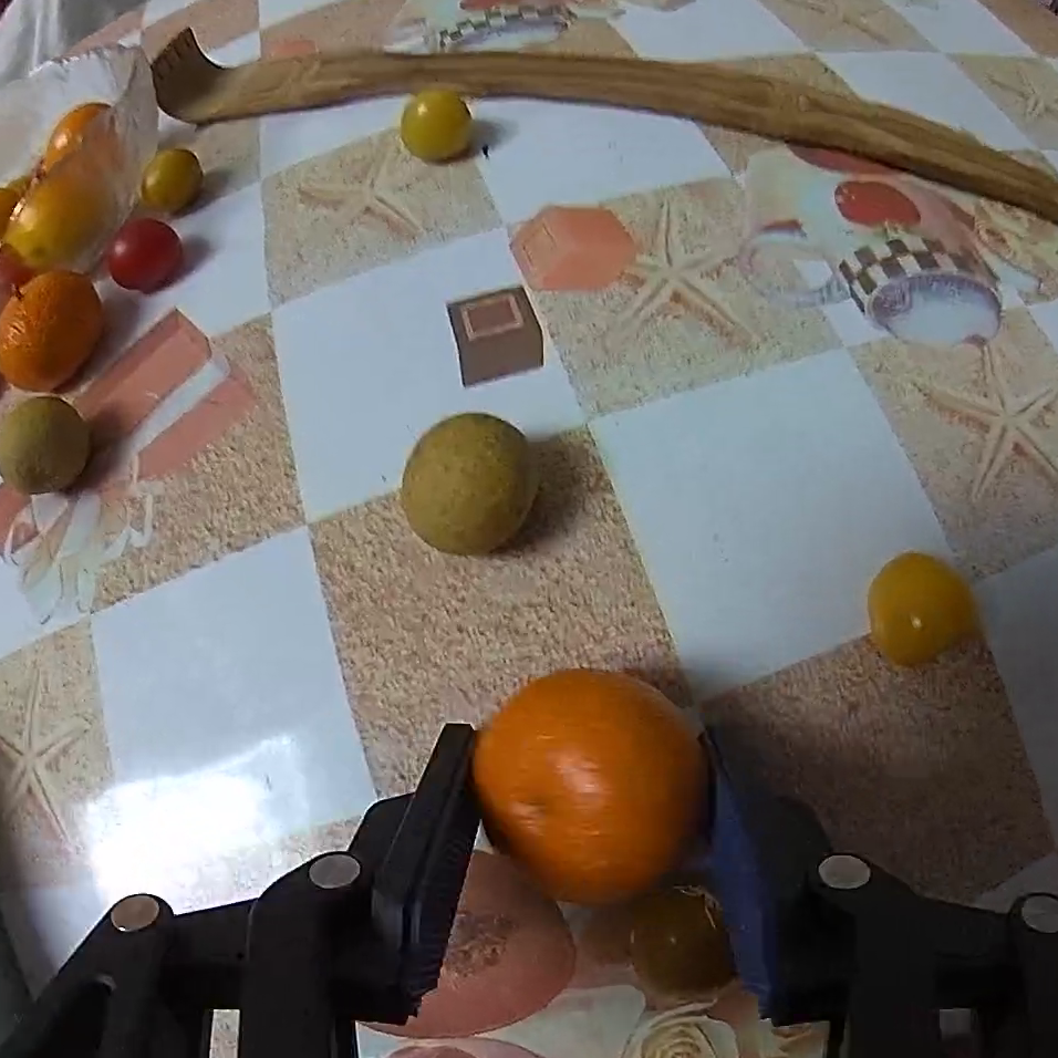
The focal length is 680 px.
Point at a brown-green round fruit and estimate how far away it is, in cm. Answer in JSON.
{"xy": [468, 483], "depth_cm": 12.0}
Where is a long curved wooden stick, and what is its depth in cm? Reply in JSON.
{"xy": [748, 121], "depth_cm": 16.7}
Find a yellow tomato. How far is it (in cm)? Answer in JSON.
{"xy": [920, 608], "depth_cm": 11.7}
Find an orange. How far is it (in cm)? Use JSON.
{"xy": [590, 785], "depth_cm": 9.5}
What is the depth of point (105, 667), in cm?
13.4
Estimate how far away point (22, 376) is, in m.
0.14
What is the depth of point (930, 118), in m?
0.18
